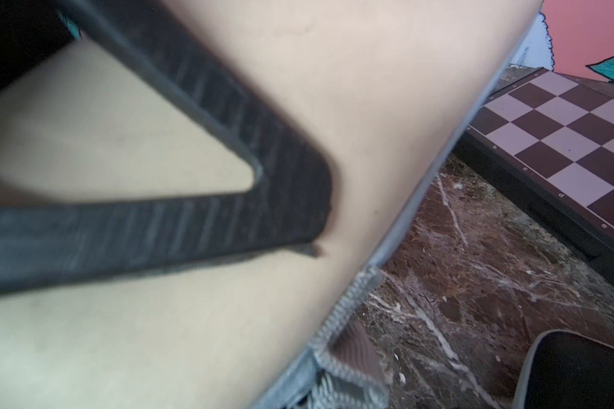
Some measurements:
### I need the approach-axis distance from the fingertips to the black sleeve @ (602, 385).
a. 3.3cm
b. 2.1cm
b. 2.1cm

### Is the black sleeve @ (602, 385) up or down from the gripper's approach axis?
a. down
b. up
a. down

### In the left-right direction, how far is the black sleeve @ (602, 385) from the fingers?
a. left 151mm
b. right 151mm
b. right 151mm

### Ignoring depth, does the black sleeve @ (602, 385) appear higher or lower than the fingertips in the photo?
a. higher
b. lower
b. lower

